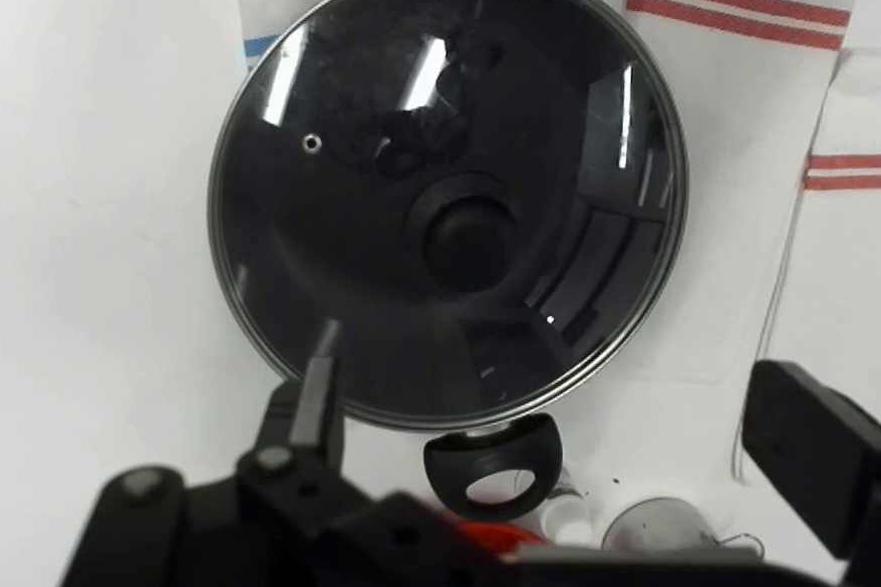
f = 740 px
Operator: How wide must the gripper open to fit around the black knob at column 471, row 228?
Robot: Close to 4.1 cm.
Operator: what's the real distance the black knob at column 471, row 228 to the lid at column 449, row 193
Robot: About 2.4 cm.
Operator: At what distance from the camera does the lid at column 449, row 193 appear?
Robot: The camera is 34.7 cm from the lid at column 449, row 193.
